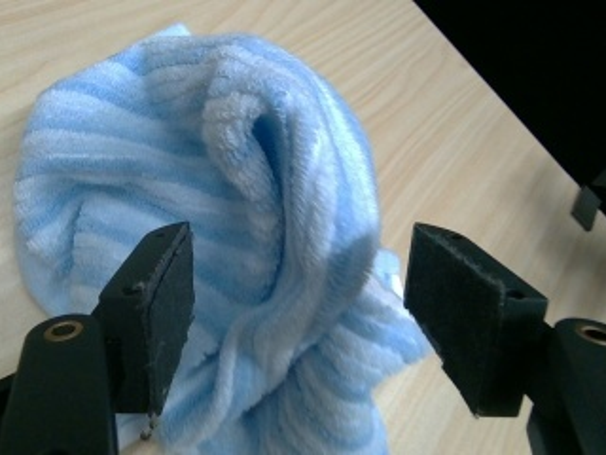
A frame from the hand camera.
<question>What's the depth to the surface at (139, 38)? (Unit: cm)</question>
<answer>22.0 cm or so.</answer>
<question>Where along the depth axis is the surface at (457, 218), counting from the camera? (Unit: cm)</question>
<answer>Close to 29.2 cm.</answer>
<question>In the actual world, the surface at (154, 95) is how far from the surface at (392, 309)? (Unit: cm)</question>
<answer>Estimated: 12.1 cm.</answer>
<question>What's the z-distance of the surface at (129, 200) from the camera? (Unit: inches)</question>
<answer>I'd say 6.0 in.</answer>
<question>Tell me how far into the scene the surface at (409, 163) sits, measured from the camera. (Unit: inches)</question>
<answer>Maybe 11.5 in.</answer>
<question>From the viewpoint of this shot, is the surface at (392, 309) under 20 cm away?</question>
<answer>Yes</answer>
